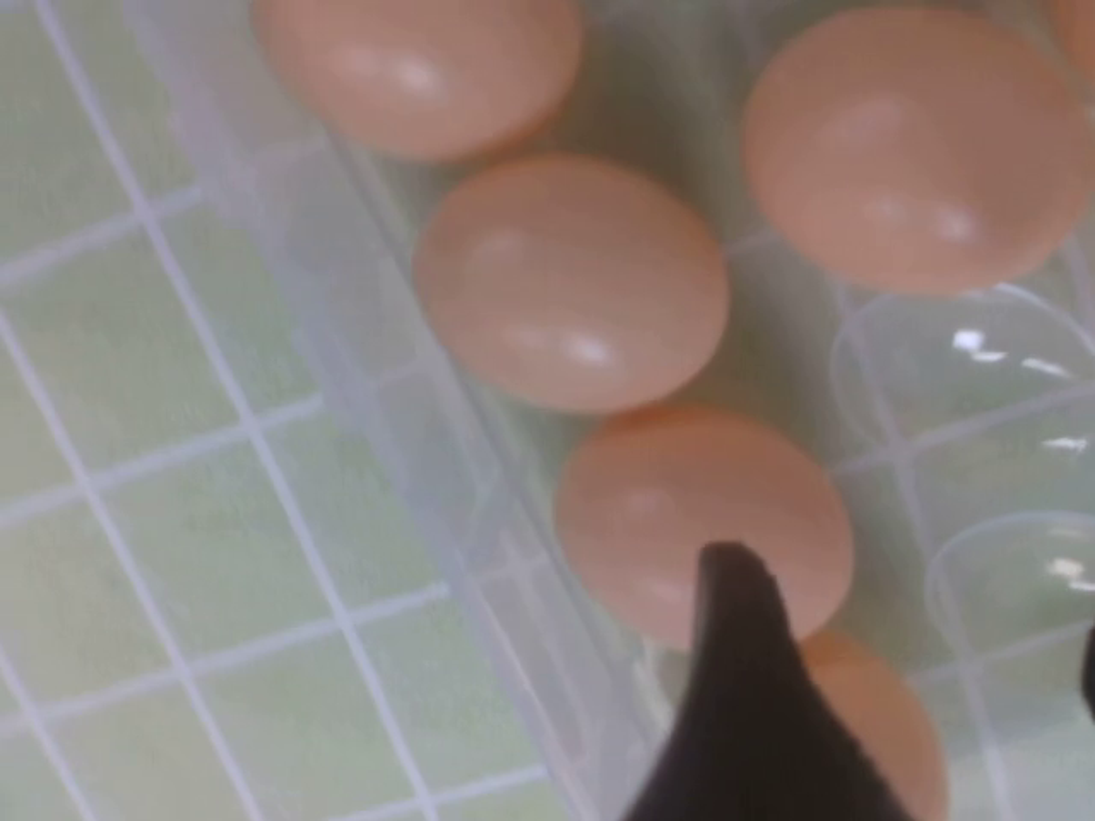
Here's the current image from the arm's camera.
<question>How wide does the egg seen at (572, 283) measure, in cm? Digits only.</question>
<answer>5.2</answer>
